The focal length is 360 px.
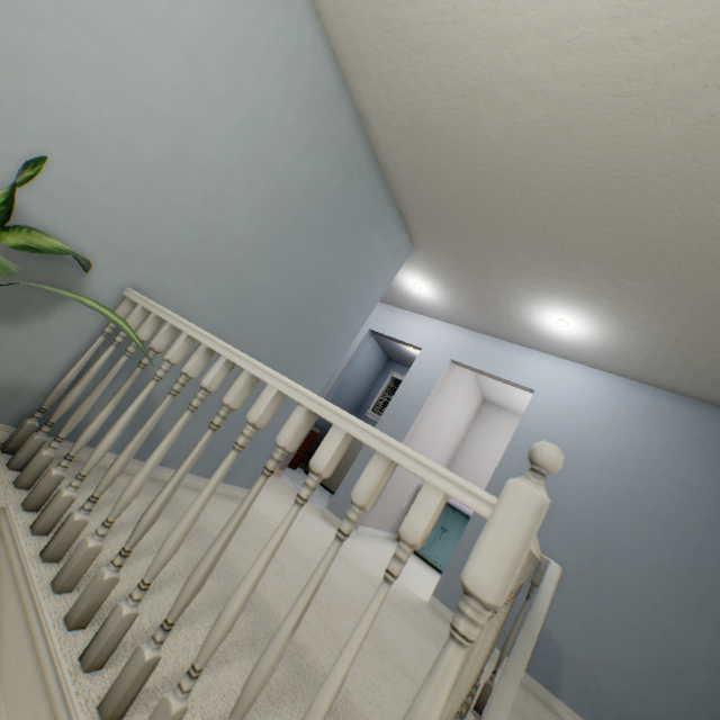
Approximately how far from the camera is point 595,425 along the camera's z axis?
309cm

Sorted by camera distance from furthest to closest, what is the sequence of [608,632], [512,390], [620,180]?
1. [512,390]
2. [608,632]
3. [620,180]

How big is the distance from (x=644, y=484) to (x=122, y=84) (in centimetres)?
396

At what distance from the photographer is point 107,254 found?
1538 mm

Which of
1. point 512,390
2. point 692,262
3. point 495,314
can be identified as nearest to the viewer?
point 692,262

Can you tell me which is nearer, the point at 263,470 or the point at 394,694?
the point at 263,470

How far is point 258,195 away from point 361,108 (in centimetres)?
91

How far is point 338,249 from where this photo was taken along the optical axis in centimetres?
254

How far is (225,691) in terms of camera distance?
101 centimetres

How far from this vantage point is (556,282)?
8.55 feet

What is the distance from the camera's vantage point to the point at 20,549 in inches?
41.4

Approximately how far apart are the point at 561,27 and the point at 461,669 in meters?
2.12

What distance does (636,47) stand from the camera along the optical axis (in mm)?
1320

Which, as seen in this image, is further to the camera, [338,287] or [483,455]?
[483,455]

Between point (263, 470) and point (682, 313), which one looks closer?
point (263, 470)

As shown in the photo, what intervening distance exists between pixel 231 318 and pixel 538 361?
2.90 m

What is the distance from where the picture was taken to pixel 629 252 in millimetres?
2064

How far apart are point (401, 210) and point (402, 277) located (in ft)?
3.28

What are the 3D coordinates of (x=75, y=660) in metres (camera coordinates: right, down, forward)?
(-0.66, 0.70, 0.84)

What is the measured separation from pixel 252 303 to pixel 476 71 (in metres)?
1.63

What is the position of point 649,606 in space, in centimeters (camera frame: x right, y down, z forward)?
(198, 169, 246)

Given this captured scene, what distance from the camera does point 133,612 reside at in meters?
0.87

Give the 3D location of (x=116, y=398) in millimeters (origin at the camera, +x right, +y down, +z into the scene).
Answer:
(-883, 141, 1305)
